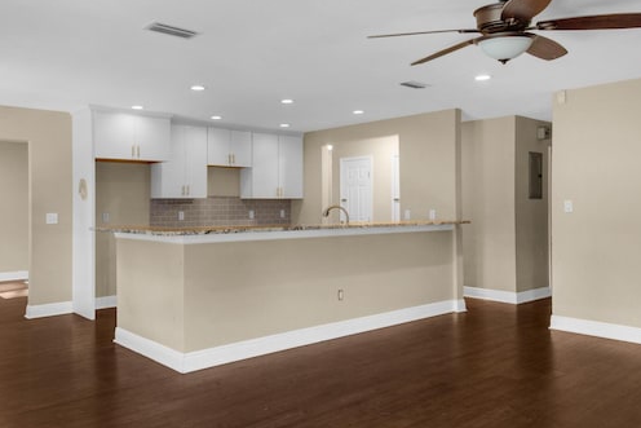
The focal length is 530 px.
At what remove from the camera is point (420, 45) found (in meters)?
3.80

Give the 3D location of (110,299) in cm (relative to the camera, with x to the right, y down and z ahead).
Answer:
(-262, 106, 658)

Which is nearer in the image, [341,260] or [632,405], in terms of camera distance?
[632,405]

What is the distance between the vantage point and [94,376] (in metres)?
3.90

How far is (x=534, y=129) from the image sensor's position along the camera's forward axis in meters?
7.00

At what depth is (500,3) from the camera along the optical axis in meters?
2.78

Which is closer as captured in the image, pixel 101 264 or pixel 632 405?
pixel 632 405

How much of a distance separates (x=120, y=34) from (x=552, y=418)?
358cm

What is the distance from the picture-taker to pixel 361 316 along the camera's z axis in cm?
533

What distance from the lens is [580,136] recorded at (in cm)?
530

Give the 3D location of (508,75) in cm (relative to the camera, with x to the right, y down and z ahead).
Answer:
(166, -122, 472)

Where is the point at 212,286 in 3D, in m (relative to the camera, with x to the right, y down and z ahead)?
(-0.85, 0.57, 4.20)

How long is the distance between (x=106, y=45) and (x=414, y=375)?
324 centimetres

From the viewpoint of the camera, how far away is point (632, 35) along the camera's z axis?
363 cm

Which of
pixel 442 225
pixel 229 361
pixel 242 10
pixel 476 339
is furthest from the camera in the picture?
pixel 442 225

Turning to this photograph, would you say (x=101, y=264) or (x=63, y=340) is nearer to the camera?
(x=63, y=340)

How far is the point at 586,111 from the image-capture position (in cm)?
525

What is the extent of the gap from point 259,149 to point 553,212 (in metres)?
4.18

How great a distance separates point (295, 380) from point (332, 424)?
2.63ft

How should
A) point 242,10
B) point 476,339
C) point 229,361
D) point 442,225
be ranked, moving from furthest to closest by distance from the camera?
point 442,225
point 476,339
point 229,361
point 242,10

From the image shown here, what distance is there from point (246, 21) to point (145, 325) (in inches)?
105

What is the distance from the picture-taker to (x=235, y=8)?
3.03 meters

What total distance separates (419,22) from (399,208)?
12.7ft
